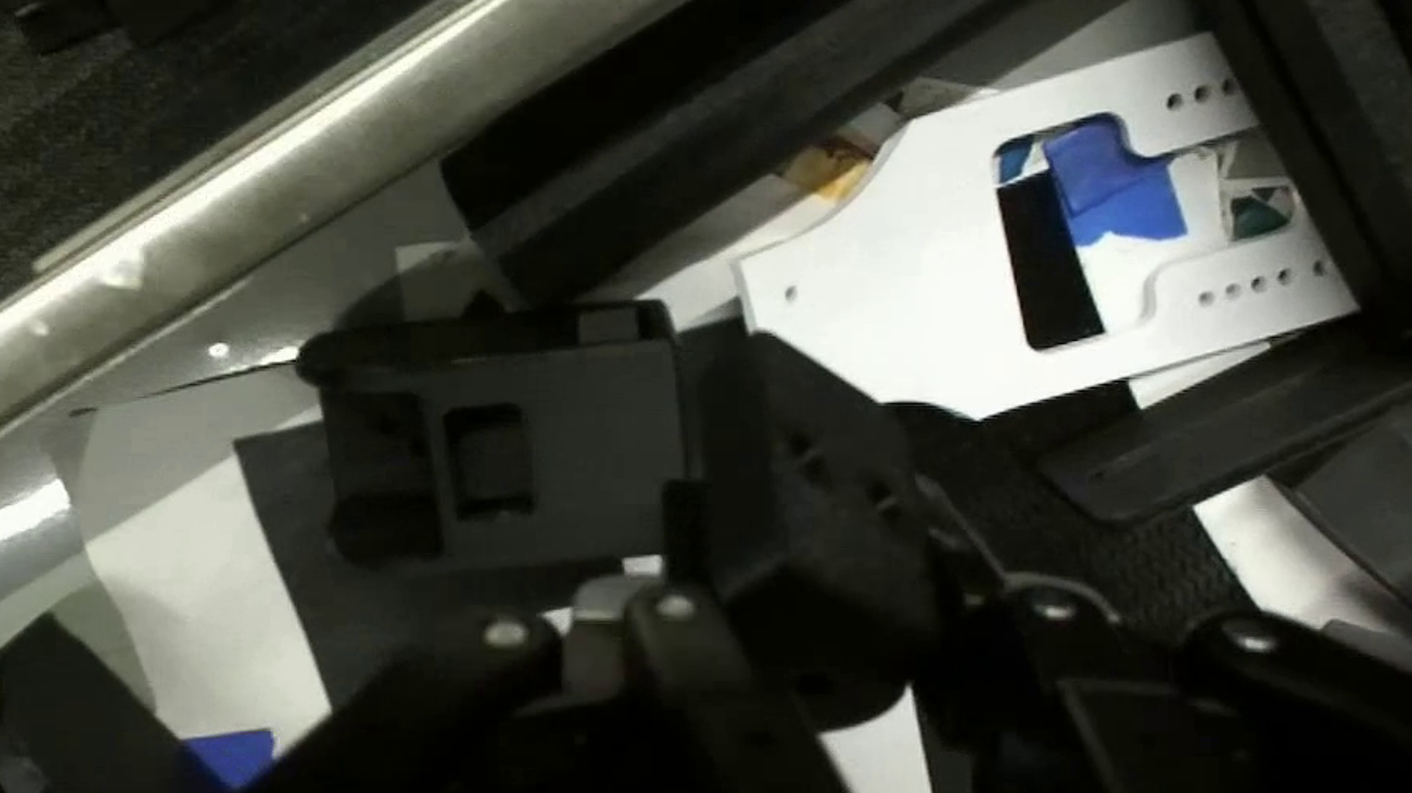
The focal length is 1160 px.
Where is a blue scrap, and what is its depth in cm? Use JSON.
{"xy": [1117, 195], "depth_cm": 26.0}
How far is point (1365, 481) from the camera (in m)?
0.263
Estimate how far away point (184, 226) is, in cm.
19.6
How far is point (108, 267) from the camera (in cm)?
19.8
